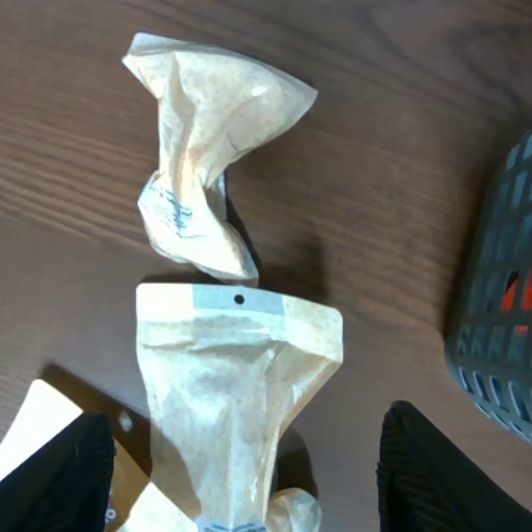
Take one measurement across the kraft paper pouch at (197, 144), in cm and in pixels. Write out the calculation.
Physical size: about 15.5 cm
Edge pixels: (163, 254), (227, 53)
Apparent size = sqrt((227 - 163)^2 + (254 - 53)^2) = 211 px
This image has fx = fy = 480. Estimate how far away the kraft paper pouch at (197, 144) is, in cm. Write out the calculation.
Depth = focal length * physical size / apparent size = 480 * 15.5 / 211 = 35.3 cm
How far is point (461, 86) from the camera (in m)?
0.400
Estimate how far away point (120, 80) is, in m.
0.393
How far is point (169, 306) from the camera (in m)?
0.363
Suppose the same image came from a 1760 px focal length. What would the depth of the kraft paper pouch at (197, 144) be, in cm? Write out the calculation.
Depth = focal length * physical size / apparent size = 1760 * 15.5 / 211 = 129.3 cm
